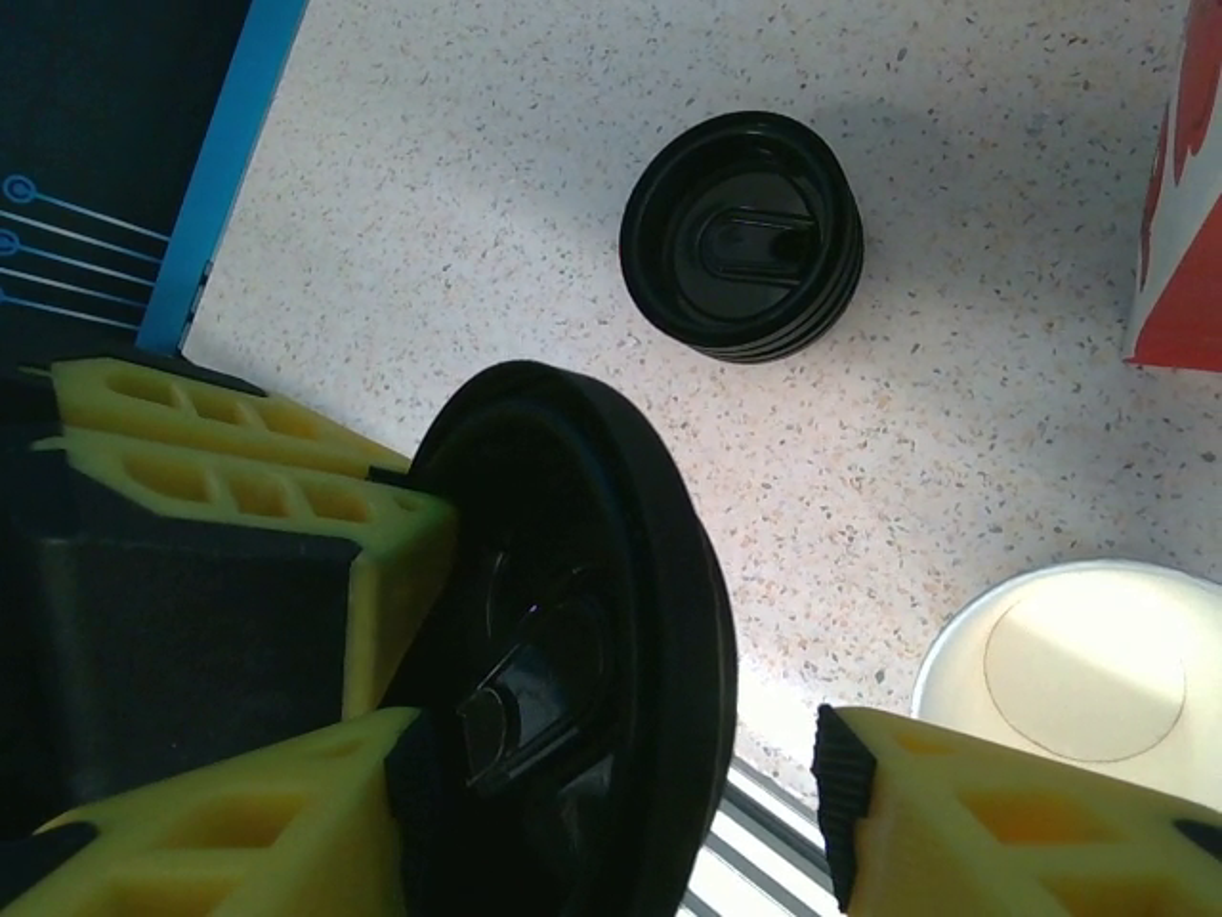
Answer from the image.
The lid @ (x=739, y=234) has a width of 88 mm.
